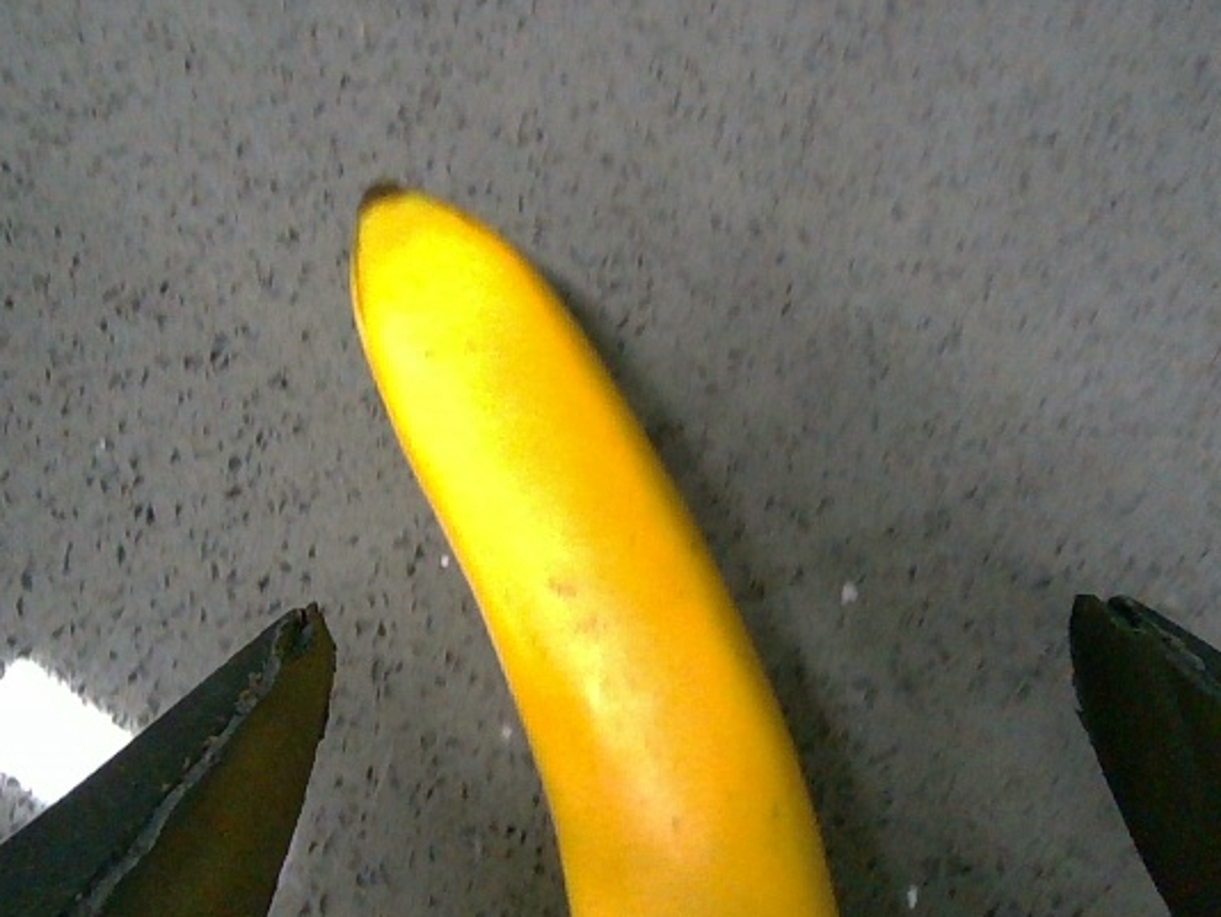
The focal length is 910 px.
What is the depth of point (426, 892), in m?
0.138
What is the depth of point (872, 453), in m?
0.160
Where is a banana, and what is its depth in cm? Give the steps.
Location: (648, 707)
Opposite edges: (484, 618), (702, 542)
Apparent size = sqrt((702 - 484)^2 + (618 - 542)^2) = 231 px
True size ≈ 3.1 cm
Depth = focal length * true size / apparent size = 910 * 3.1 / 231 = 12.2 cm
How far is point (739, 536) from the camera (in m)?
0.155
